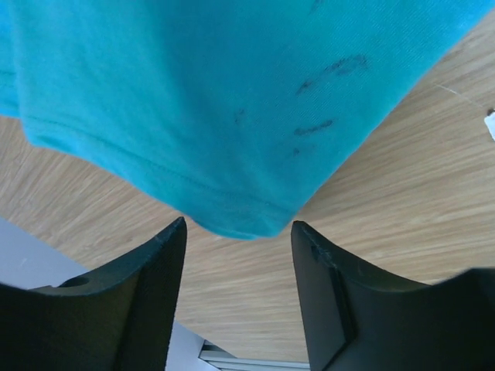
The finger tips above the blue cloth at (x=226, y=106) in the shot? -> Nope
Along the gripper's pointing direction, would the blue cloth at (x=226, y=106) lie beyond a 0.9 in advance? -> Nope
